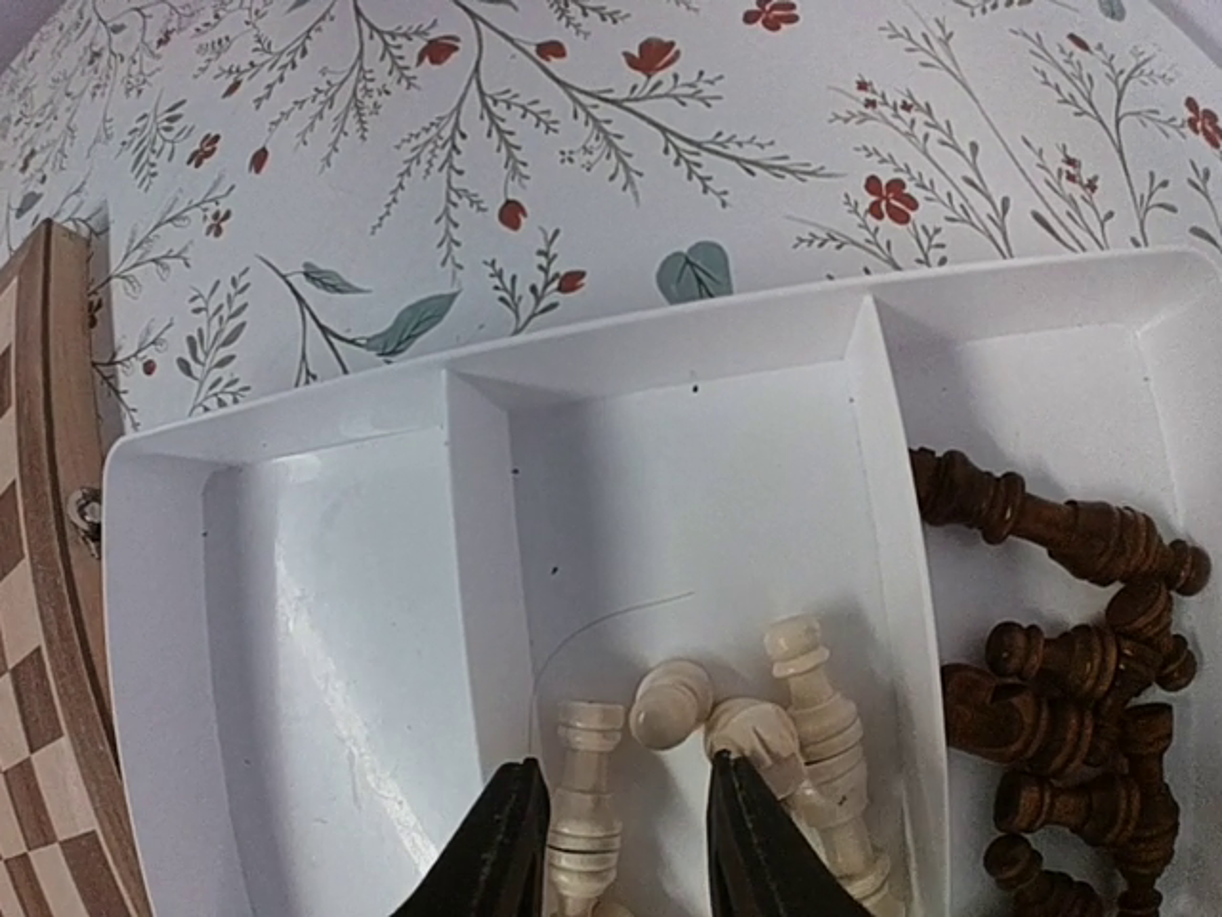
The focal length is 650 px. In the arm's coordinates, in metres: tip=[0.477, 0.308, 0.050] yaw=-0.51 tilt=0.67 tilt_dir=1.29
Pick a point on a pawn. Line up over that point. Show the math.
Pawn: pixel (673, 705)
Going straight down, the gripper lands at: (647, 746)
Gap right in the picture ≈ 0.005 m
Gap up in the picture ≈ 0.009 m
Picture right, in the arm's axes = (cos(yaw), sin(yaw)) = (cos(-0.51), sin(-0.51)) = (0.873, -0.488)
Picture up, in the arm's axes = (-sin(yaw), cos(yaw)) = (0.488, 0.873)
Move = gap right * picture right + gap up * picture up = 0.005 * (0.873, -0.488) + 0.009 * (0.488, 0.873) = (0.009, 0.005) m
Goal = tip + move = (0.477, 0.308) + (0.009, 0.005) = (0.486, 0.313) m
Distance to move = sqrt(0.009^2 + 0.005^2) = 0.010 m
Lined up before moving (within 0.02 m)? 0.010 < 0.02, so yes
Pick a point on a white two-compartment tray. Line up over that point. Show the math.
White two-compartment tray: pixel (371, 572)
Going straight down, the gripper lands at: (647, 746)
Gap right in the picture ≈ -0.068 m
Gap up in the picture ≈ 0.036 m
Picture right, in the arm's axes = (cos(yaw), sin(yaw)) = (cos(-0.51), sin(-0.51)) = (0.873, -0.488)
Picture up, in the arm's axes = (-sin(yaw), cos(yaw)) = (0.488, 0.873)
Move = gap right * picture right + gap up * picture up = -0.068 * (0.873, -0.488) + 0.036 * (0.488, 0.873) = (-0.042, 0.065) m
Goal = tip + move = (0.477, 0.308) + (-0.042, 0.065) = (0.435, 0.373) m
Distance to move = sqrt((-0.042)^2 + 0.065^2) = 0.077 m
Lined up before moving (within 0.02 m)? 0.077 >= 0.02, so no
